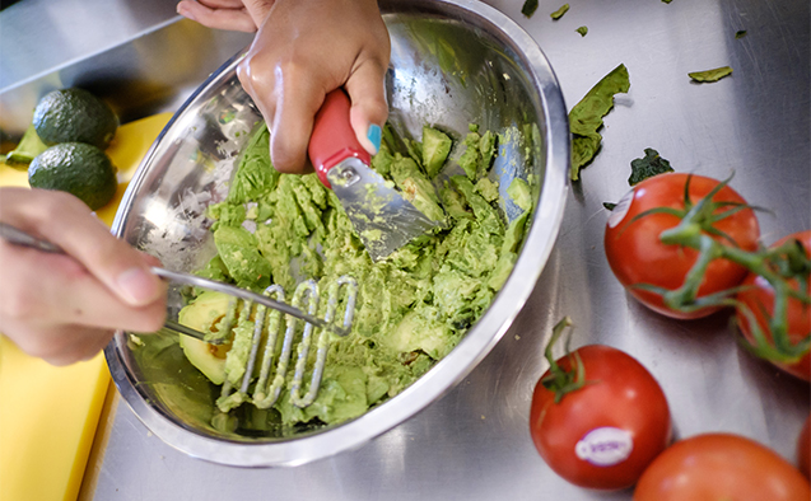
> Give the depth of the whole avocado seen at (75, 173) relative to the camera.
approx. 52.3 centimetres
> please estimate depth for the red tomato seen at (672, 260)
approx. 32.4 centimetres
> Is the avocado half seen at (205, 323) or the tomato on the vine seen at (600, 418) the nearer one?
the tomato on the vine
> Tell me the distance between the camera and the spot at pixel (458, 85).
approx. 45.6 centimetres
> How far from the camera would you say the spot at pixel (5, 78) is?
approx. 60.8 centimetres
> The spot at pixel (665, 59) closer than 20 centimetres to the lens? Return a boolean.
false
